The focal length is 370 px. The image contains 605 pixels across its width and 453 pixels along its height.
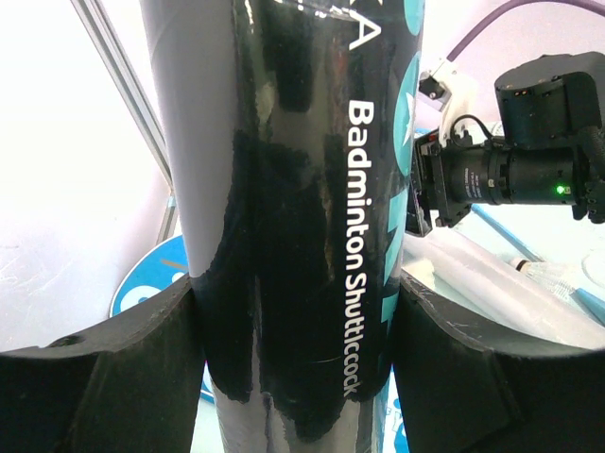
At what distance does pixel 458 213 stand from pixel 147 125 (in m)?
0.61

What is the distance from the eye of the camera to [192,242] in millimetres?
96

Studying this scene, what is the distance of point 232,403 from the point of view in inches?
4.39

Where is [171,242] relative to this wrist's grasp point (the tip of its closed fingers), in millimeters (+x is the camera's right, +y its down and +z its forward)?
(-225, 4, 474)

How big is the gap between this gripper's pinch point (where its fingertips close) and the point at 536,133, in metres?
0.23

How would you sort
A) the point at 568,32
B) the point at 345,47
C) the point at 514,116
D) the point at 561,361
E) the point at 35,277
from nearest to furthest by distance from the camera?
the point at 561,361 < the point at 345,47 < the point at 514,116 < the point at 35,277 < the point at 568,32

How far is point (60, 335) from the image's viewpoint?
0.45 metres

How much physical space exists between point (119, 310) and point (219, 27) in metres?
0.56

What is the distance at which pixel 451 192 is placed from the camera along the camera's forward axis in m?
0.36

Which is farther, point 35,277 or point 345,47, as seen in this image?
point 35,277

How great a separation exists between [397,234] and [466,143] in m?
0.30

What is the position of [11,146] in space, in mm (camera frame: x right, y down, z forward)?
(-334, -94, 415)

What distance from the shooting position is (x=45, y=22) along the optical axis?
1.610 feet

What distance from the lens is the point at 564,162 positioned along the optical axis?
28.2 cm

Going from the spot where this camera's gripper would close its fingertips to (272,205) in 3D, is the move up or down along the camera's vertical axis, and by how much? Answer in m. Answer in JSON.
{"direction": "up", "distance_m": 0.023}

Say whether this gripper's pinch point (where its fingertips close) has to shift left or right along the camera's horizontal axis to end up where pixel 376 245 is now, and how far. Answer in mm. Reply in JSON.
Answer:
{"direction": "right", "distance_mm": 19}

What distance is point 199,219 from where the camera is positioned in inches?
3.53

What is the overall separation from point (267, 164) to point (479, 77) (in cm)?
76.9

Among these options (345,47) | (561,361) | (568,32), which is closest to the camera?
(561,361)

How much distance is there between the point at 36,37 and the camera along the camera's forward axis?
0.47 metres

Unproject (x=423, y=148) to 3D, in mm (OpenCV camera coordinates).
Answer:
(110, -76, 346)

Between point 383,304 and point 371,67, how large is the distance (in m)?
0.06

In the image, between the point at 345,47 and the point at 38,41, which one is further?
the point at 38,41

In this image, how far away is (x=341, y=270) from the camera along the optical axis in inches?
3.45

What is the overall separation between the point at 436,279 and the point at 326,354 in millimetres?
466

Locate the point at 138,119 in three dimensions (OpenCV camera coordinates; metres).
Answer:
(-0.320, -0.211, 0.702)

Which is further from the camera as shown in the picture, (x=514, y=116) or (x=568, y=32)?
(x=568, y=32)
